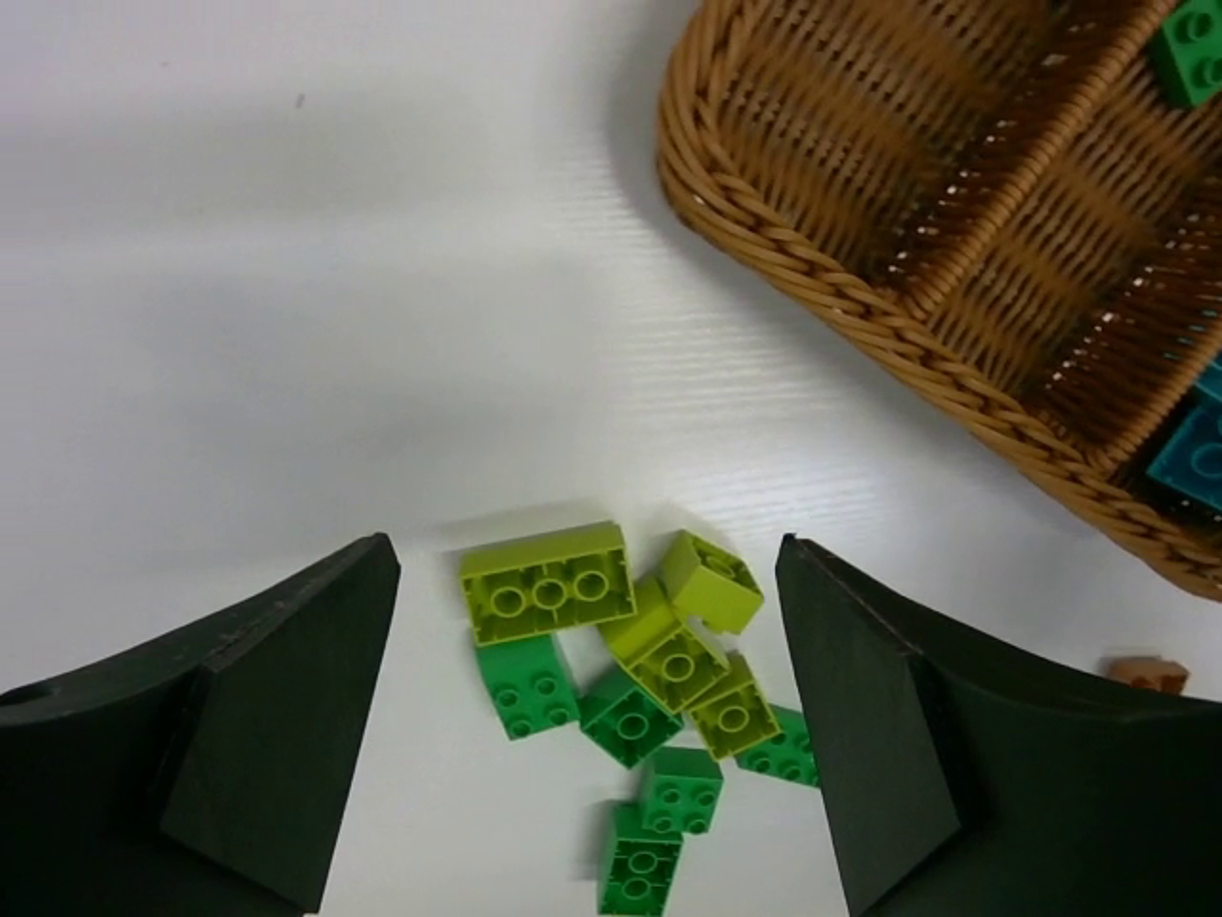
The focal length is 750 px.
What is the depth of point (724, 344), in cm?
28.0
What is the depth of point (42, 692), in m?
0.077
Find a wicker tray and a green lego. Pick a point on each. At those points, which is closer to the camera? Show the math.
Wicker tray: at (969, 180), depth ≈ 24.3 cm
Green lego: at (554, 581), depth ≈ 28.2 cm
Compare the depths: 24.3 < 28.2
Answer: wicker tray
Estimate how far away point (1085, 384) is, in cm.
26.7
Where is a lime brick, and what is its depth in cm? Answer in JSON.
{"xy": [673, 660], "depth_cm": 31.1}
